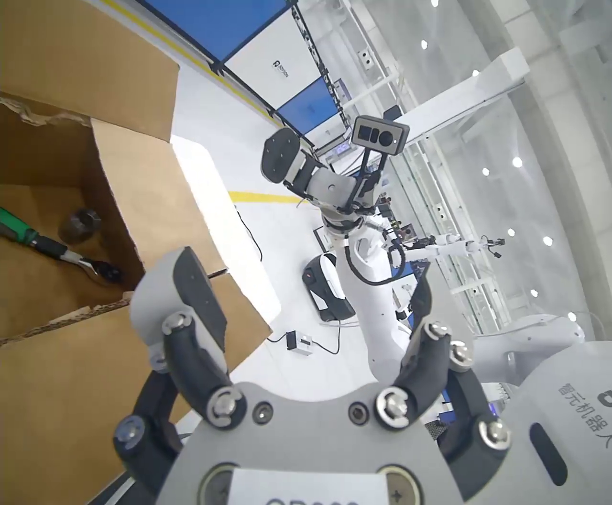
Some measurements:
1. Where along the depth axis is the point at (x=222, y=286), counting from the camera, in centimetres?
Close to 33.6 cm.
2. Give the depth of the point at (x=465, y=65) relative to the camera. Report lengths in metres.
That's 4.573 m.
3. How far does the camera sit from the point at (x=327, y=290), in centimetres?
The camera is 227.0 cm from the point at (x=327, y=290).
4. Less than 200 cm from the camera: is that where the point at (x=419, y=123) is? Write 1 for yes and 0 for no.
0
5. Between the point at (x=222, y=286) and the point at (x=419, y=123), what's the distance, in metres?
6.494 m
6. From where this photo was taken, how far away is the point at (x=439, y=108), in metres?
Depth: 5.078 m.
